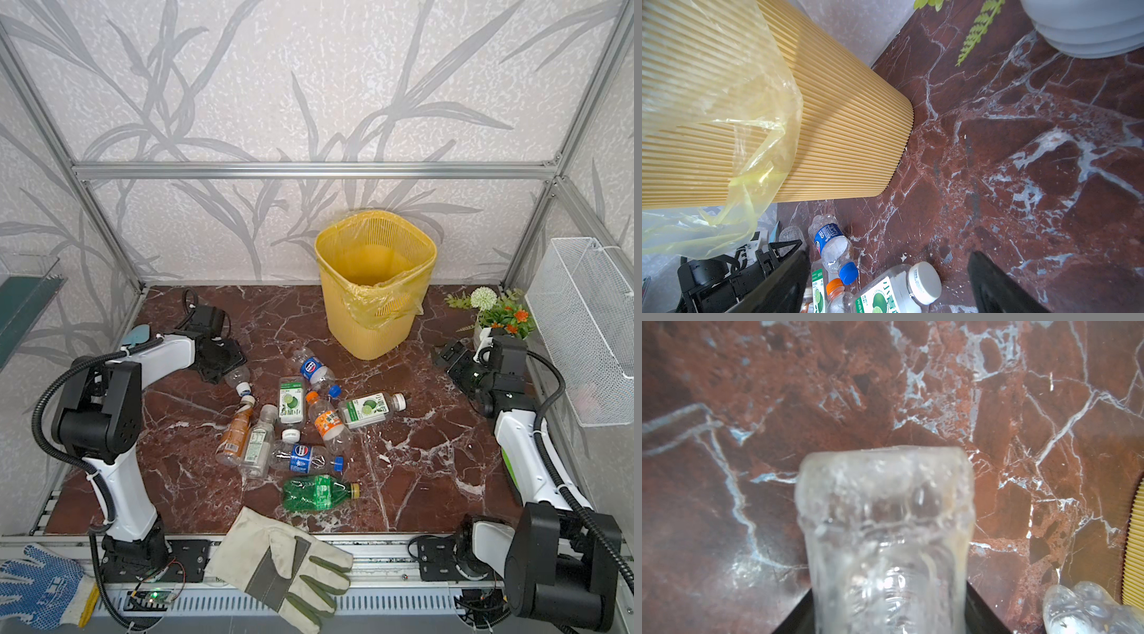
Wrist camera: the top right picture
sideways move to the plant pot seen at (x=1090, y=32)	Right: 14.7 cm
fingers to the plant pot seen at (x=1090, y=32) forward along the gripper's axis	8.7 cm
